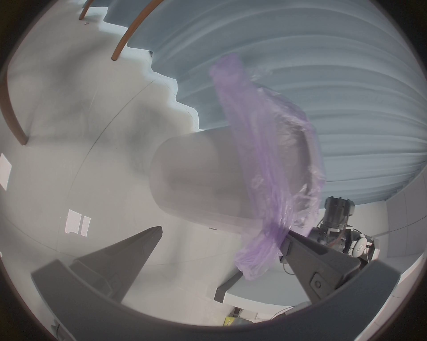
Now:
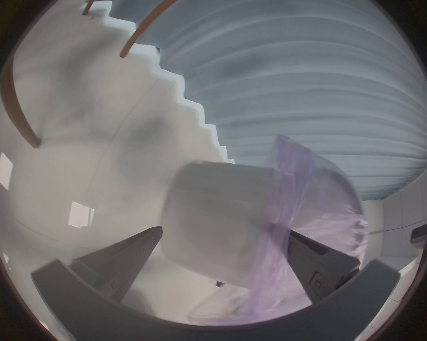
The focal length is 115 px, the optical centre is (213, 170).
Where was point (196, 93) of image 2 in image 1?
[188, 95]
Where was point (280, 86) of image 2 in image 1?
[275, 85]
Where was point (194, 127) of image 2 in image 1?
[187, 131]
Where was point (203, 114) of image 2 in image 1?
[197, 118]
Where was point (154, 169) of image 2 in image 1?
[141, 173]
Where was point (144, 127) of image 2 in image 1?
[132, 128]
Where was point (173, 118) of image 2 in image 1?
[165, 121]
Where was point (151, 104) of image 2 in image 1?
[141, 105]
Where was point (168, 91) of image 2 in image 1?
[160, 93]
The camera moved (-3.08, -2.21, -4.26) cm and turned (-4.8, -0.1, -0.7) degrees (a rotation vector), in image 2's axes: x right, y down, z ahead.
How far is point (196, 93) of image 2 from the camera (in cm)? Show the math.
Same point in image 1: (188, 95)
Lens distortion: too large to triangulate
Depth ≈ 49.0 cm
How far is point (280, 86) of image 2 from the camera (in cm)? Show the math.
Same point in image 1: (275, 85)
Lens distortion: too large to triangulate
Depth ≈ 42.9 cm
